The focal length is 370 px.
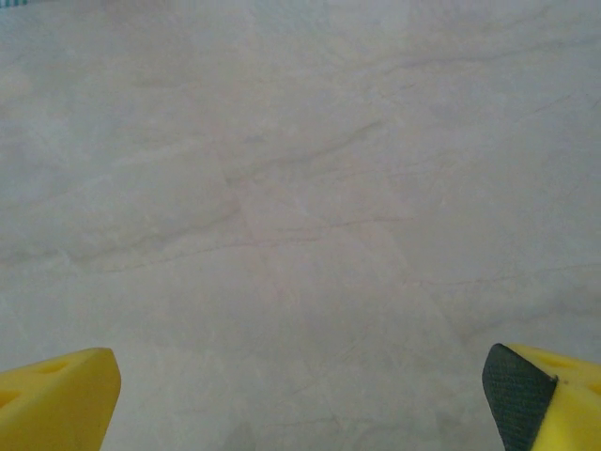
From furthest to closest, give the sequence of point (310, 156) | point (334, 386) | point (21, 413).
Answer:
point (310, 156), point (334, 386), point (21, 413)

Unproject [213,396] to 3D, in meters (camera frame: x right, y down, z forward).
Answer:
(-0.031, 0.065, 0.140)

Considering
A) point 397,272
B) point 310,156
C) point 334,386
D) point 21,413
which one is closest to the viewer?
point 21,413

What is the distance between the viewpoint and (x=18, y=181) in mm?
237

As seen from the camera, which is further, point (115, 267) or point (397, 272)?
point (115, 267)

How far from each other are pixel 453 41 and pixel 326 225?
169 mm

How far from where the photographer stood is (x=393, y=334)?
142 millimetres

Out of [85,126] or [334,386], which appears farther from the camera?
[85,126]

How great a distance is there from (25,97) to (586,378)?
385 millimetres

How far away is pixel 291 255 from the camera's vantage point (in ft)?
0.56

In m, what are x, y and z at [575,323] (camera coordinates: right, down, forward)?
(0.102, 0.035, 0.134)

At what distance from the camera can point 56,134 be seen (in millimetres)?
260

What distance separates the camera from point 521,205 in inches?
6.54

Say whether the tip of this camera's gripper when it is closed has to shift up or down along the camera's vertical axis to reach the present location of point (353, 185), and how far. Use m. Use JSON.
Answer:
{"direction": "up", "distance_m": 0.056}

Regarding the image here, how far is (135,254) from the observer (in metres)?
0.19

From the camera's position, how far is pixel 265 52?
0.912 ft

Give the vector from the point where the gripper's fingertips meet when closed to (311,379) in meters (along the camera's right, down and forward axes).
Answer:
(0.004, 0.022, 0.045)

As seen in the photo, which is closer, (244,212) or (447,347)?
(447,347)

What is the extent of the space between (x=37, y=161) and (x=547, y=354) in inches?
11.53

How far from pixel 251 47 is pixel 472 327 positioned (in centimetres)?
25.2

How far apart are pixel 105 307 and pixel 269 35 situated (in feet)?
0.77

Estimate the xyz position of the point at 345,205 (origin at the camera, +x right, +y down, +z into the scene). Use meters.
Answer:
(0.024, -0.011, 0.182)

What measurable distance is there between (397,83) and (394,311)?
15.2cm

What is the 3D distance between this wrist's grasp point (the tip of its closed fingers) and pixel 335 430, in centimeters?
5.0

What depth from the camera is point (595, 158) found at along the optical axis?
0.571 ft

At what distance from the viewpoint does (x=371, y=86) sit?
0.23m

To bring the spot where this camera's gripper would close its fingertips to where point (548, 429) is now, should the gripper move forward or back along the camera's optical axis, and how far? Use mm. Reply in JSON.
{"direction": "back", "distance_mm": 22}
